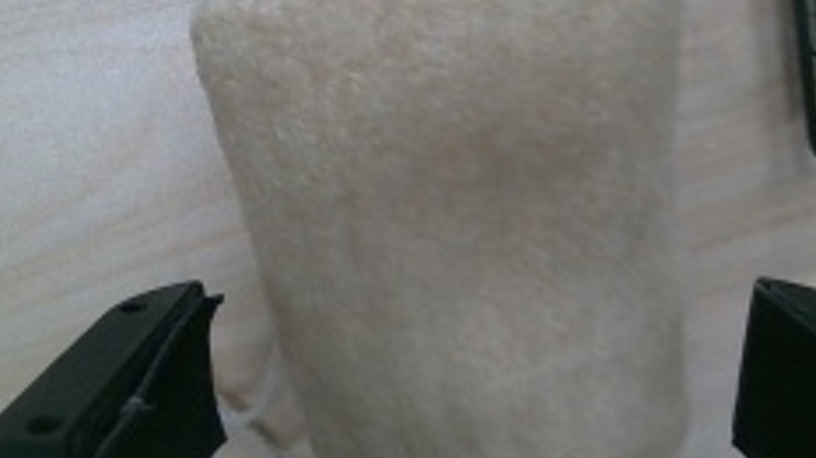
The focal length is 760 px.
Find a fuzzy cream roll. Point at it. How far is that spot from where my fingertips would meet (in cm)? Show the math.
Where the fingertips would meet: at (467, 330), depth ≈ 11.4 cm
Fuzzy cream roll: at (443, 85), depth ≈ 8.3 cm
Forward = object depth - fingertip depth = 8.3 - 11.4 = -3.1 cm
Right of the fingertips ≈ -0.5 cm
Down from the fingertips ≈ -2.9 cm
Distance = √(forward² + right² + down²) = √((-3.1)² + (-0.5)² + (-2.9)²) = 4.3 cm
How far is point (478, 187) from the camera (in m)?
0.087
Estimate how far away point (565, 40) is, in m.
0.082
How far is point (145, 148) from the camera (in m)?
0.143
